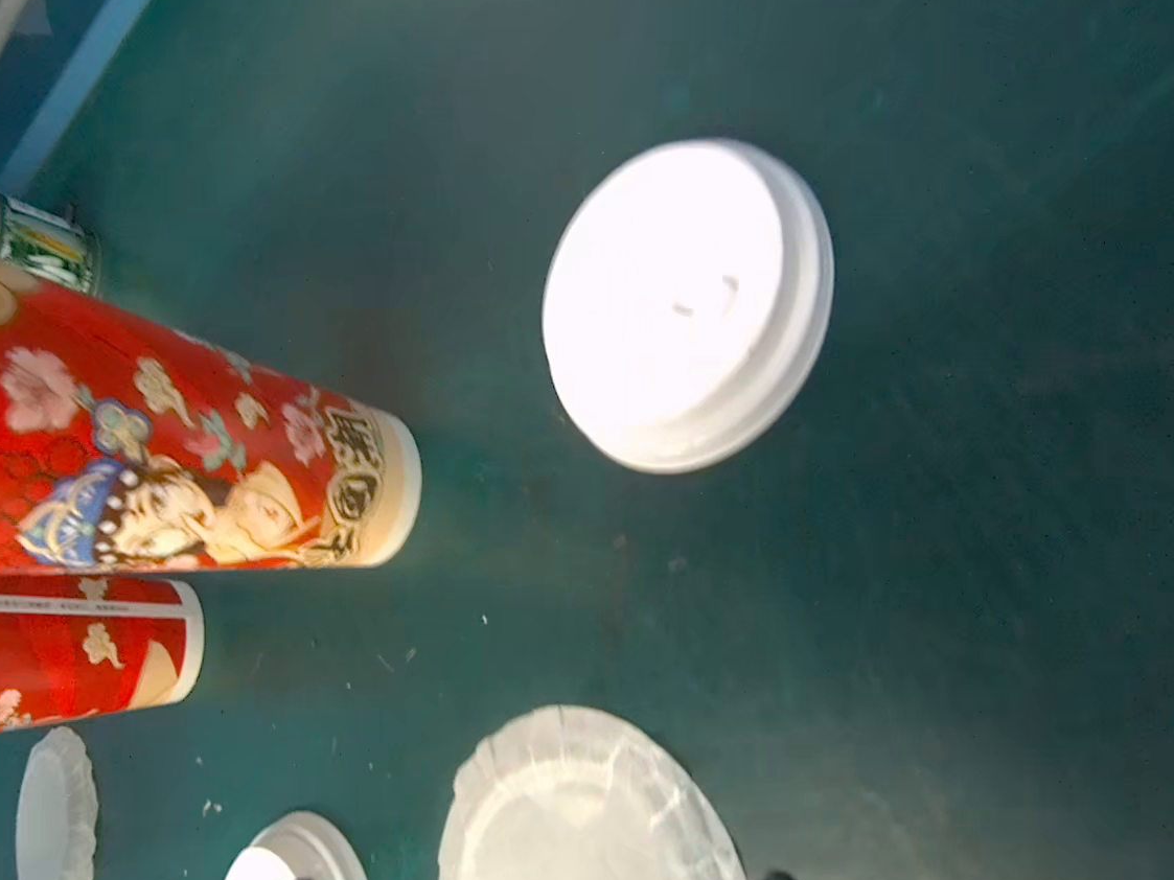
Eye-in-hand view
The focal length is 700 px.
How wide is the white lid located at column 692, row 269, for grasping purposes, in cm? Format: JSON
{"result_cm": 8.7}
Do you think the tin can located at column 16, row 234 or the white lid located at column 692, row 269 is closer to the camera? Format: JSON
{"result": "white lid"}
